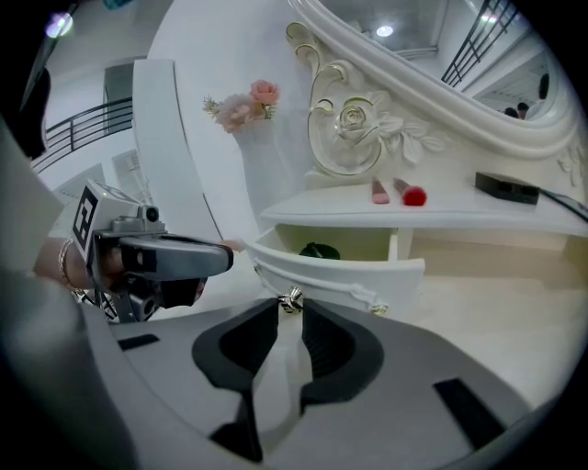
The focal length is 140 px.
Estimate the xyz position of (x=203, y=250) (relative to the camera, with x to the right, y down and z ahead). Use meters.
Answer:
(-0.076, 0.015, 0.104)

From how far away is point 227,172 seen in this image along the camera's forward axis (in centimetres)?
48.3

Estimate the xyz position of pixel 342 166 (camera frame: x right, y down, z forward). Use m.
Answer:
(0.079, -0.109, 0.211)

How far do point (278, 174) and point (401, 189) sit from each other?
189 millimetres

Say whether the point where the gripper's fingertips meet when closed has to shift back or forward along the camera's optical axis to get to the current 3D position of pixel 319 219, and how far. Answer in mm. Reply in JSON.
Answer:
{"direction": "forward", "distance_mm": 21}

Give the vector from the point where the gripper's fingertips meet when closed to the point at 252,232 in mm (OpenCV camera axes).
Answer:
(-169, -53, 465)

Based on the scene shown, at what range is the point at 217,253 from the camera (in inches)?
4.31

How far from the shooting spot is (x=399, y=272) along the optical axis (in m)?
0.08

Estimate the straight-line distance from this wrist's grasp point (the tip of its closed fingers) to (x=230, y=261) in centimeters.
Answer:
5.9

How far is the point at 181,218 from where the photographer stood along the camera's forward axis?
61.5cm

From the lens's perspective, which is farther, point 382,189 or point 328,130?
point 328,130

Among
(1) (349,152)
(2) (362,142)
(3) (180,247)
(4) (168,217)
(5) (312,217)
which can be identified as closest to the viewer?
(3) (180,247)

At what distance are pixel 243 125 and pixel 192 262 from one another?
219 mm

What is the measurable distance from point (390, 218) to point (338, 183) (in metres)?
0.15

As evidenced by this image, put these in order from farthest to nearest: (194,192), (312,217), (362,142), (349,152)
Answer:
1. (194,192)
2. (349,152)
3. (362,142)
4. (312,217)

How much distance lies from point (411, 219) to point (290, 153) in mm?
261

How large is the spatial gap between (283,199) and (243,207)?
339 millimetres

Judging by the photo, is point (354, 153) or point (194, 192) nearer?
point (354, 153)

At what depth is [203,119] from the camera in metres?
0.41

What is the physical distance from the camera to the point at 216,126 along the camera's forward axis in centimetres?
39.3

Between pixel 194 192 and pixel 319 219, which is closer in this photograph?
pixel 319 219

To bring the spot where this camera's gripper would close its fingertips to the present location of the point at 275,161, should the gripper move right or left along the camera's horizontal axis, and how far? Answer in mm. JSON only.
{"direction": "left", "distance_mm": 26}

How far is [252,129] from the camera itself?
194mm

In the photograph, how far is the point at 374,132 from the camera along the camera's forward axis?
150mm

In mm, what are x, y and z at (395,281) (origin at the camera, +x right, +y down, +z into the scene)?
(72, 35, 83)

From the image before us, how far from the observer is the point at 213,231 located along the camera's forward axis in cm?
76.8

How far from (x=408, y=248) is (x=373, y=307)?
0.06 meters
